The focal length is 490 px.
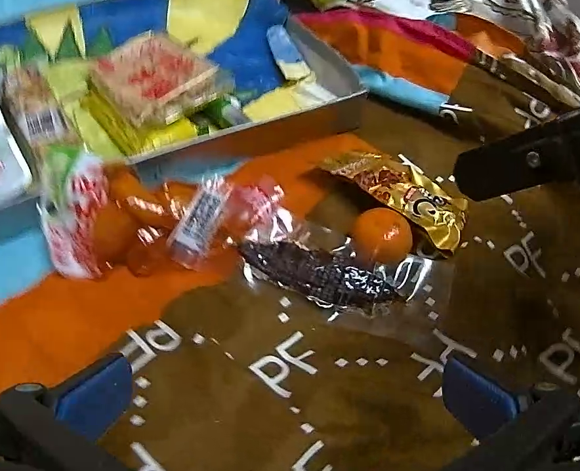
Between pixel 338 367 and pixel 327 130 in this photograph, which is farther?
pixel 327 130

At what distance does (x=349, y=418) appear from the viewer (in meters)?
0.194

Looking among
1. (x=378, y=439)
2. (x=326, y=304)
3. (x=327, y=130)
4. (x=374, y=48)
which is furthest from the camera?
(x=374, y=48)

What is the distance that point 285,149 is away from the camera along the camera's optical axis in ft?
1.120

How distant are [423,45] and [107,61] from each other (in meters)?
0.261

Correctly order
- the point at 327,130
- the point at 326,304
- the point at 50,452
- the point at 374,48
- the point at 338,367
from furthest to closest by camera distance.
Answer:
the point at 374,48, the point at 327,130, the point at 326,304, the point at 338,367, the point at 50,452

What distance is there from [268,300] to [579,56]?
0.298 metres

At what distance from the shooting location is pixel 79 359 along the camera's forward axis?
0.215 meters

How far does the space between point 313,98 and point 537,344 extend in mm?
255

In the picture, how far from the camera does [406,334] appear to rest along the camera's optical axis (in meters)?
0.226

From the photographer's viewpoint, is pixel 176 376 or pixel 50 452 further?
pixel 176 376

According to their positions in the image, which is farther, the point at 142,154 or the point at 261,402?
the point at 142,154

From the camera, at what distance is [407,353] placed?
218 millimetres

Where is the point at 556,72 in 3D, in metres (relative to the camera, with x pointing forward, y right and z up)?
(0.322, 0.206, 0.127)

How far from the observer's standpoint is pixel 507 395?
98 millimetres

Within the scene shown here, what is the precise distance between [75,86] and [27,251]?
0.175 metres

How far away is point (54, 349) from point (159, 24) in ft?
1.160

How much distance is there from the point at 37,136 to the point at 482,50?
0.351 m

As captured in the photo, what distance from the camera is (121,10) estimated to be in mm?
433

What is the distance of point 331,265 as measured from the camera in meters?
0.245

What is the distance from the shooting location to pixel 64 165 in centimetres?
25.5

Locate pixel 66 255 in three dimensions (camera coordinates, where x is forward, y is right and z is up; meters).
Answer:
(0.258, -0.128, -0.011)

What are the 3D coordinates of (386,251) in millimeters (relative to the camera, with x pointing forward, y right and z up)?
(248, 50, -8)
